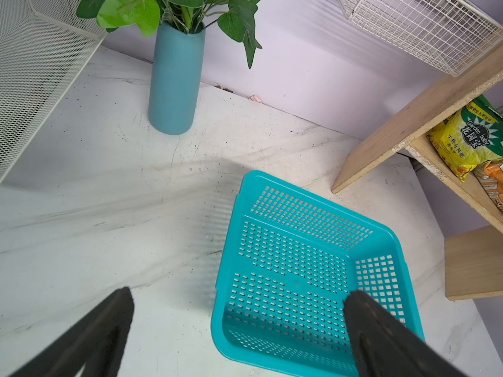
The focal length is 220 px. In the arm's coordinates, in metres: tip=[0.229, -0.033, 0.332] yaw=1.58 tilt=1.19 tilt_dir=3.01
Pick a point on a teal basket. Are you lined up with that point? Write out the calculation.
Teal basket: pixel (305, 251)
Going straight down, the gripper lands at: (173, 352)
Gap right in the picture ~ 0.246 m
Gap up in the picture ~ 0.169 m
Picture right, in the arm's axes = (cos(yaw), sin(yaw)) = (cos(1.58), sin(1.58)) = (-0.009, 1.000)
Picture up, in the arm's axes = (-sin(yaw), cos(yaw)) = (-1.000, -0.009)
Move = gap right * picture right + gap up * picture up = 0.246 * (-0.009, 1.000) + 0.169 * (-1.000, -0.009) = (-0.171, 0.244) m
Target = tip + move = (0.229, -0.033) + (-0.171, 0.244) = (0.058, 0.211) m
Distance to move = sqrt((-0.171)**2 + 0.244**2) = 0.298 m
Lined up (within 0.02 m)? 0.298 >= 0.02, so no
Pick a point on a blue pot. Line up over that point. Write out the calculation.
Blue pot: pixel (178, 59)
Going straight down, the gripper lands at: (173, 352)
Gap right in the picture ~ -0.081 m (measured parallel to the ground, though from here the point appears right of the landing spot)
Gap up in the picture ~ 0.344 m
Picture right, in the arm's axes = (cos(yaw), sin(yaw)) = (cos(1.58), sin(1.58)) = (-0.009, 1.000)
Picture up, in the arm's axes = (-sin(yaw), cos(yaw)) = (-1.000, -0.009)
Move = gap right * picture right + gap up * picture up = -0.081 * (-0.009, 1.000) + 0.344 * (-1.000, -0.009) = (-0.343, -0.084) m
Target = tip + move = (0.229, -0.033) + (-0.343, -0.084) = (-0.114, -0.117) m
Distance to move = sqrt((-0.343)**2 + (-0.084)**2) = 0.353 m
Lined up to begin with (within 0.02 m)? 0.353 >= 0.02, so no
